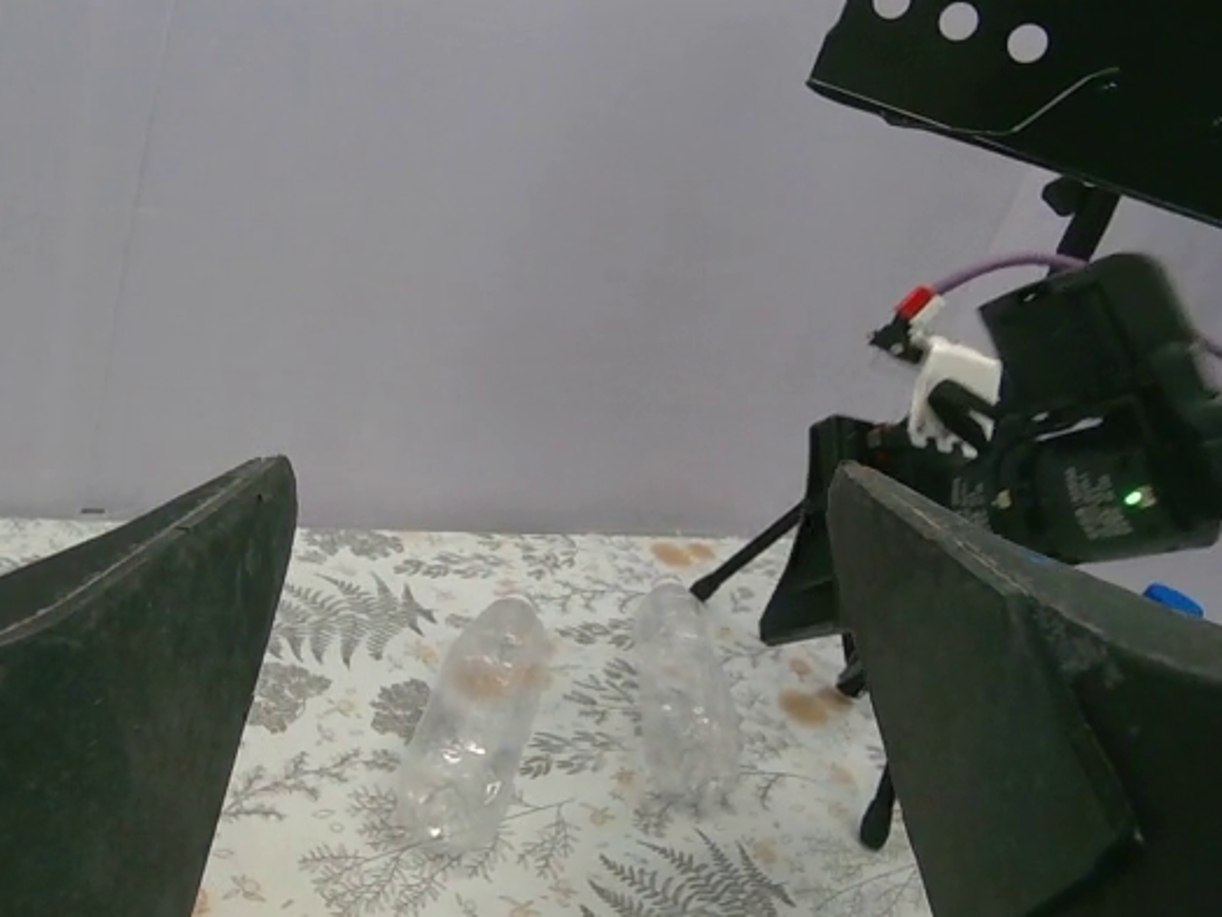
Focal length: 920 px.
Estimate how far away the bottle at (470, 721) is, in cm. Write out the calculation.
True span ≈ 6.8 cm
Opposite edges: (426, 709), (527, 738)
Span in the image = sqrt((527 - 426)^2 + (738 - 709)^2) = 105 px
Distance from the camera = focal length * true span / span in the image = 920 * 6.8 / 105 = 59.6 cm
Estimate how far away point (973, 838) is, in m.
0.10
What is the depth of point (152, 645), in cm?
10.1
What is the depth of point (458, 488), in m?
0.80
